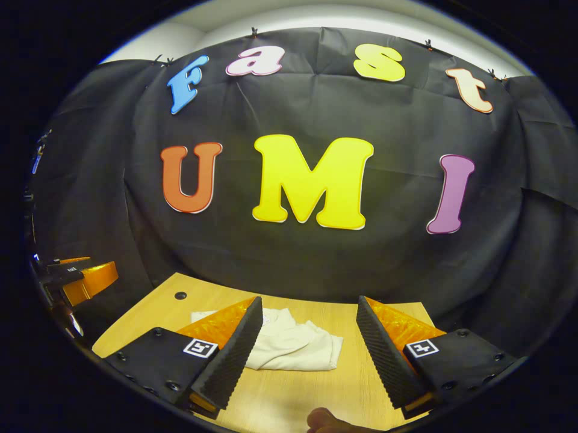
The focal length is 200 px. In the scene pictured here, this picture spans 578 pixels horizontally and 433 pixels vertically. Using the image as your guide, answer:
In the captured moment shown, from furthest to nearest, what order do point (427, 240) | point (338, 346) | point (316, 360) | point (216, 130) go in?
point (216, 130) → point (427, 240) → point (338, 346) → point (316, 360)

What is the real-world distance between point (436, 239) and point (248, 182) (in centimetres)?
68.0

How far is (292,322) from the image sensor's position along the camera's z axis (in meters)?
0.58

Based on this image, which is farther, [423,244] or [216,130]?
[216,130]

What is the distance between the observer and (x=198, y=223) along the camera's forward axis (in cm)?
67.9

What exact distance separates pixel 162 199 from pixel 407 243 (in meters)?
0.97

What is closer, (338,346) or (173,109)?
(338,346)

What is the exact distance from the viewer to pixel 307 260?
2.049ft

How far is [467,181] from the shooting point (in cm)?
45.3

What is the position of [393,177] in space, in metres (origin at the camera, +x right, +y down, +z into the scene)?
(0.320, -0.143, 0.525)

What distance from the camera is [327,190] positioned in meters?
0.57

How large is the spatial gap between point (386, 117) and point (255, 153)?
45.8cm

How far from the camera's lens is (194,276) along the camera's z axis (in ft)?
2.47

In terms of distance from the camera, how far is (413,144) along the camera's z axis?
1.621ft

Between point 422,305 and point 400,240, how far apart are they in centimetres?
41.8

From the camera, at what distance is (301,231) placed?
1.990 ft

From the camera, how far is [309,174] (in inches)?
22.49

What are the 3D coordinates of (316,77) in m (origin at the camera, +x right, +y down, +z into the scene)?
(0.080, -0.588, 0.532)

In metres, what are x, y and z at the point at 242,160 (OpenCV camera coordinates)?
(-0.157, -0.212, 0.608)

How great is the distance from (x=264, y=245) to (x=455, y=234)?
69.3cm

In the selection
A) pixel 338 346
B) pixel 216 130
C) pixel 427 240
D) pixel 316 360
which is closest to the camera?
pixel 316 360

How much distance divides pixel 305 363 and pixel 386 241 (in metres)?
0.50
